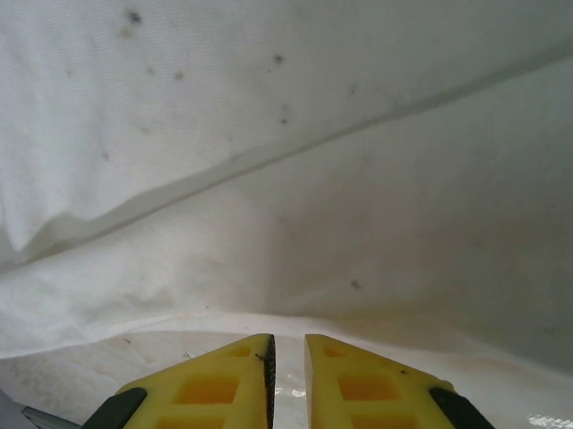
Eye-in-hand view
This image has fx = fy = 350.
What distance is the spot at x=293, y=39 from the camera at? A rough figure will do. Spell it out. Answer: Three inches.
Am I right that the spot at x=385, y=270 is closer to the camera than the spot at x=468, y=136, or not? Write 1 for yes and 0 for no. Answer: 0
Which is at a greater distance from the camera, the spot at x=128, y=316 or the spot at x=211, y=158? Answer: The spot at x=128, y=316.
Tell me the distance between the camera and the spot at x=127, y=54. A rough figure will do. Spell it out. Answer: Three inches.
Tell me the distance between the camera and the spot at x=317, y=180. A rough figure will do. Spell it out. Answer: Three inches.
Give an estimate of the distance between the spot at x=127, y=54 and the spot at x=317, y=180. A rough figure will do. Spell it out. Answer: Two inches.
